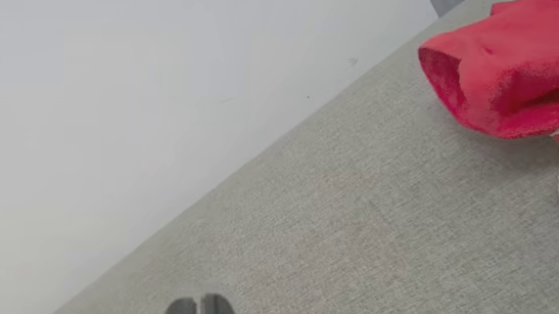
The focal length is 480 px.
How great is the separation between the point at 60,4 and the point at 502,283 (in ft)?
1.597

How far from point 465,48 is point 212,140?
15.06 inches

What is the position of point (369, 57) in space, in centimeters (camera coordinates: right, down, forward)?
(10.2, -11.5, 62.0)

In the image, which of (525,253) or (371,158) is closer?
(525,253)

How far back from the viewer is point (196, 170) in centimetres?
59.6

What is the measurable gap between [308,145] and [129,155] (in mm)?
279

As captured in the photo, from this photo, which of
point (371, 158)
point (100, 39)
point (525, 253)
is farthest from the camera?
point (100, 39)

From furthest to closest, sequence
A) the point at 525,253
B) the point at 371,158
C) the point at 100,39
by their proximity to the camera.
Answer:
the point at 100,39
the point at 371,158
the point at 525,253

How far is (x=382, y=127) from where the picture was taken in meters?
0.346

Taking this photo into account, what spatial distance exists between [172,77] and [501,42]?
0.391m

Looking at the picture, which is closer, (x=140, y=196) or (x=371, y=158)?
(x=371, y=158)

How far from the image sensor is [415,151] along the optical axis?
30.6 centimetres

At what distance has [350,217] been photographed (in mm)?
292

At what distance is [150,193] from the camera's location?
59.1cm

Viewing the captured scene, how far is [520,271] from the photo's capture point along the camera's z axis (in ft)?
0.697

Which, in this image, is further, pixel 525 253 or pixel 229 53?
pixel 229 53

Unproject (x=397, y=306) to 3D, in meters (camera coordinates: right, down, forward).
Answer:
(0.054, 0.069, 0.228)

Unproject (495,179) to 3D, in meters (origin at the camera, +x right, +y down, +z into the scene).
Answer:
(0.103, 0.012, 0.256)

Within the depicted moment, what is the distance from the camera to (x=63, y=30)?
0.513 metres

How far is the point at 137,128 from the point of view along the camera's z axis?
0.570 m

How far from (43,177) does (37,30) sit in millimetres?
168

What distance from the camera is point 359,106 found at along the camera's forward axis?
38.6 cm

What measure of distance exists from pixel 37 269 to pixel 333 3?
1.554 feet
